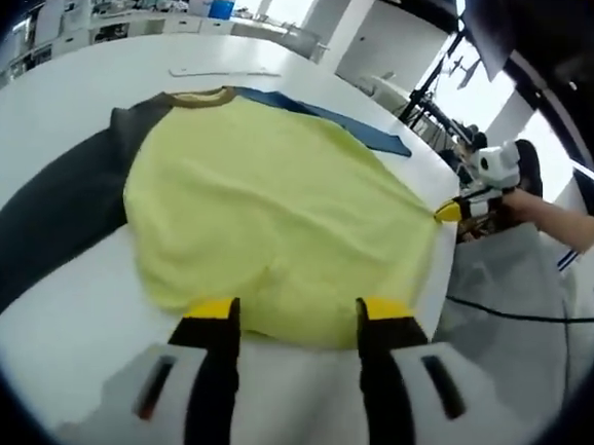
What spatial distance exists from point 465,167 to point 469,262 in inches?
100.59

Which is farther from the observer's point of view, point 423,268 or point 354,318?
point 423,268

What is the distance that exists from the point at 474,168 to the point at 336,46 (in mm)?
3478

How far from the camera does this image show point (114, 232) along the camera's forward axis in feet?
0.415

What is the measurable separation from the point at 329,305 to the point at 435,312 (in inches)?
6.04

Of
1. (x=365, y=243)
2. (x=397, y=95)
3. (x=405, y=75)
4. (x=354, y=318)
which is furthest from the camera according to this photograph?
(x=405, y=75)

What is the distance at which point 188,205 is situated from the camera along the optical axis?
16.6cm

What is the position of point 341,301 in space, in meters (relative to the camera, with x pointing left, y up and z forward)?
(-0.038, -0.067, 0.172)

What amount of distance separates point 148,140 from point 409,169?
476 mm

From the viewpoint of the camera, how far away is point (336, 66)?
148.83 inches

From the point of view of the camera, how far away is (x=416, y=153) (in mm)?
527

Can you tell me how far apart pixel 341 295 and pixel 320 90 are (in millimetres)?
542

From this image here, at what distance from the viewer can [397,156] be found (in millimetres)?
437

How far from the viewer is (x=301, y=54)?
2.199m

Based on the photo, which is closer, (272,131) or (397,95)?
(272,131)

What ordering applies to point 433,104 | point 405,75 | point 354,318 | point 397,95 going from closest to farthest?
1. point 354,318
2. point 433,104
3. point 397,95
4. point 405,75

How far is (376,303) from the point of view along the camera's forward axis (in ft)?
0.352

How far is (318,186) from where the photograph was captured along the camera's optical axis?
9.72 inches

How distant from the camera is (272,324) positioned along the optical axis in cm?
14.1

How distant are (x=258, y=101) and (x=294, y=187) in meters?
0.205

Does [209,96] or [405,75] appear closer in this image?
[209,96]

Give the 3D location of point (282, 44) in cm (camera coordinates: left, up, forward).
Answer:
(19.9, 236.7, 217.3)

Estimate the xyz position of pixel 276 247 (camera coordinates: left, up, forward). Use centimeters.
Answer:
(1.7, -2.1, 17.9)
